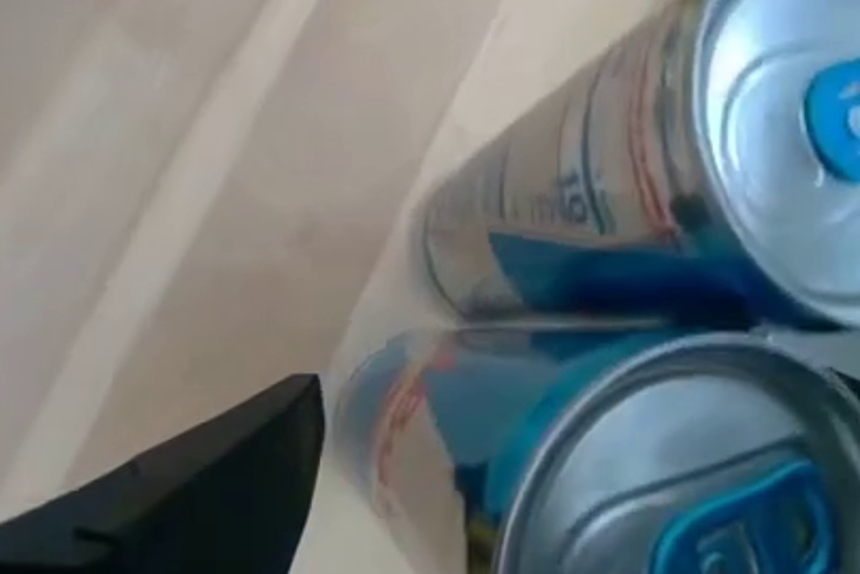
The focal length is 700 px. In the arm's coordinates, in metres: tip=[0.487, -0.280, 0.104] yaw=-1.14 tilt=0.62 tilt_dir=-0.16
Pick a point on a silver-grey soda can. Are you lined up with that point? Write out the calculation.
Silver-grey soda can: at (756, 173)
Spot straight below the gripper: (545, 413)
Offset right in the image ≈ 0.012 m
Offset up in the image ≈ 0.029 m
Image right, in the arm's axes = (cos(yaw), sin(yaw)) = (cos(-1.14), sin(-1.14)) = (0.418, -0.909)
Image up, in the arm's axes = (-sin(yaw), cos(yaw)) = (0.909, 0.418)
Move = offset right × image right + offset up × image up = 0.012 × (0.418, -0.909) + 0.029 × (0.909, 0.418) = (0.031, 0.001) m
New position = tip + move = (0.487, -0.280) + (0.031, 0.001) = (0.518, -0.279) m
Length of the move = √(0.031² + 0.001²) = 0.031 m
Lined up (within 0.02 m)? 0.031 ≥ 0.02, so no
